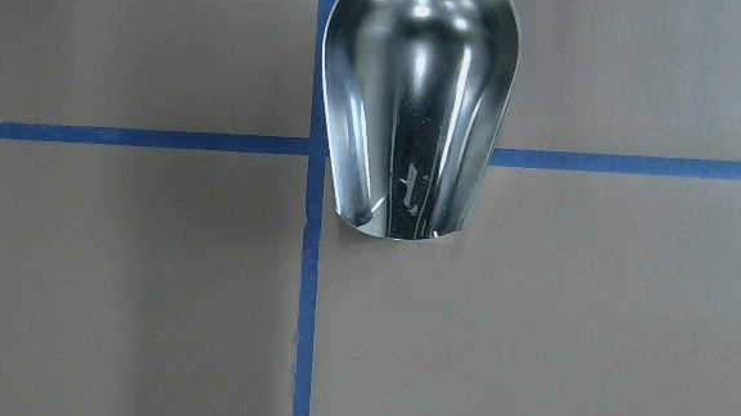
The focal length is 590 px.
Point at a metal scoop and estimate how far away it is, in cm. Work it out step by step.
Pixel: (423, 31)
Opposite edges: (324, 75), (513, 75)
Span in pixels = 513 − 324 = 189 px
Actual span ≈ 9.4 cm
Depth = focal length × actual span ÷ span in pixels = 590 × 9.4 ÷ 189 = 29.3 cm
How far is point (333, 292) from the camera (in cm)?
34.2
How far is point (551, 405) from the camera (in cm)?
33.7
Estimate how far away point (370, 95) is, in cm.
30.7
